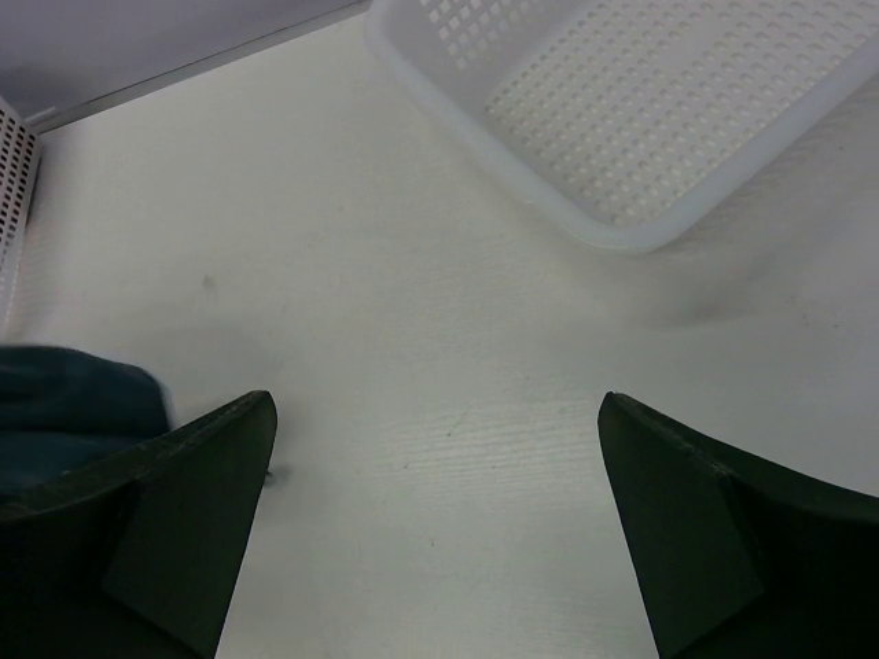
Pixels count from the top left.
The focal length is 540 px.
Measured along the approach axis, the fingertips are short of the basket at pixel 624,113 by 10.8 in.
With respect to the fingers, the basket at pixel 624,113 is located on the right.
